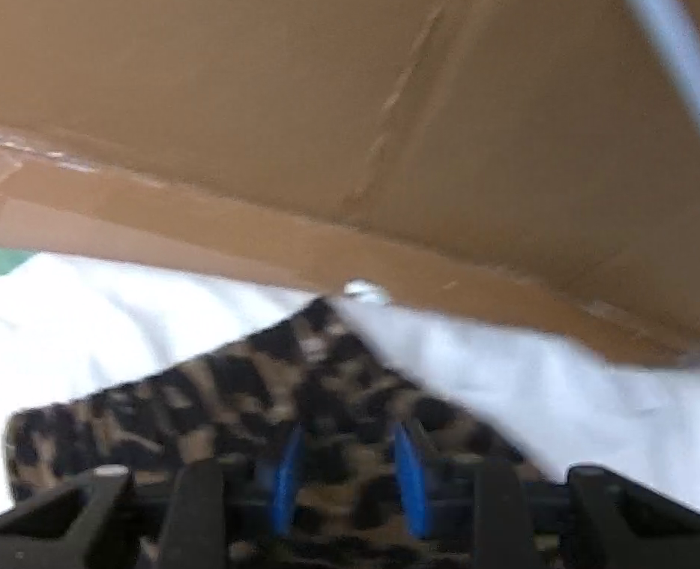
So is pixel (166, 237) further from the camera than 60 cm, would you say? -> no
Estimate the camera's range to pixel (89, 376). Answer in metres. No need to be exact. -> ~0.20 m
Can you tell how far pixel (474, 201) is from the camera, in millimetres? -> ~232 mm
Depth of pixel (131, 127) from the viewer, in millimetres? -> ~243 mm
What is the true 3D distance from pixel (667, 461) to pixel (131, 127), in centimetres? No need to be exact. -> ~30 cm
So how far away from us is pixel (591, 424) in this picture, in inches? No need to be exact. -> ~9 in
